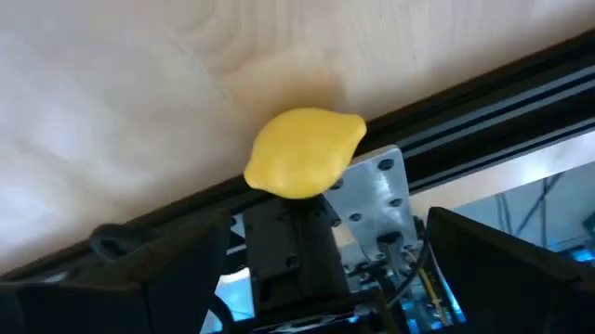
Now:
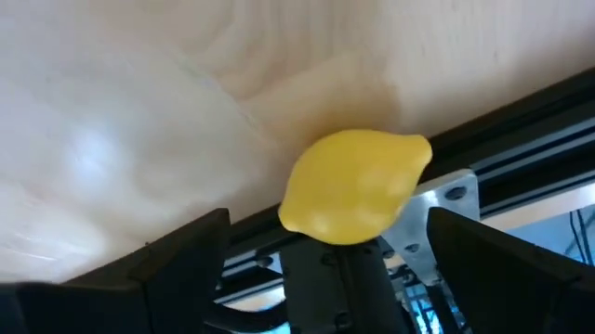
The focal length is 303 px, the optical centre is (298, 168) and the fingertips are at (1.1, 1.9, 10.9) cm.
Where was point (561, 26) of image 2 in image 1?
[459, 38]
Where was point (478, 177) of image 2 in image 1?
[403, 153]
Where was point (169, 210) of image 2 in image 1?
[143, 178]
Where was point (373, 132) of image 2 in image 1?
[323, 108]
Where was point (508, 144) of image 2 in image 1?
[426, 126]
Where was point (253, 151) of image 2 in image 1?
[225, 123]
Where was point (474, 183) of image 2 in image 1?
[400, 156]
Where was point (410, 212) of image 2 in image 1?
[352, 182]
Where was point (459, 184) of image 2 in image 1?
[388, 156]
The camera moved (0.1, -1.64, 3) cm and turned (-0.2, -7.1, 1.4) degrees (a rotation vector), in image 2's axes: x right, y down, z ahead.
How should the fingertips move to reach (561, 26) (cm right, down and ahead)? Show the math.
Match in image 1: (459, 38)
Lens distortion: small
Without the rotation = (459, 38) rotated by (0.2, 7.1, -1.4) degrees = (508, 22)
Parallax in x = 508 − 561 = -53 px
Pixels from centre = 508 − 298 = 210 px
Depth = (focal length × move right − pixels from centre × move ahead) / parallax = (303 × 0.1 − 210 × 3) / (-53) = (30.3 − 630) / (-53) = -599.7 / (-53) = 11.3 cm
Right of the camera = (x − centre x) × depth / focal length = (561 − 298) × 11.3 / 303 = 9.8 cm
Down from the camera = (y − centre y) × depth / focal length = (26 − 168) × 11.3 / 303 = -5.3 cm
From the fingertips = (right, down, depth) − fingertips = (9.8, -5.3, 11.3) − (1.1, 1.9, 10.9) = (8.7, -7.2, 0.4) cm
Between the fingers? no
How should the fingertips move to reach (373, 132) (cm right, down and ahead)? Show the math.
Match in image 1: (323, 108)
Lens distortion: small
Without the rotation = (323, 108) rotated by (0.2, 7.1, -1.4) degrees = (360, 105)
Parallax in y = 105 − 132 = -27 px
Pixels from centre = 105 − 168 = -63 px
Depth = (focal length × move down − pixels from centre × move ahead) / parallax = (303 × (-1.64) − (-63) × 3) / (-27) = (-496.92 − (-189)) / (-27) = -307.92 / (-27) = 11.4 cm
Right of the camera = (x − centre x) × depth / focal length = (373 − 298) × 11.4 / 303 = 2.8 cm
Down from the camera = (y − centre y) × depth / focal length = (132 − 168) × 11.4 / 303 = -1.4 cm
From the fingertips = (right, down, depth) − fingertips = (2.8, -1.4, 11.4) − (1.1, 1.9, 10.9) = (1.7, -3.3, 0.5) cm
Between the fingers? no
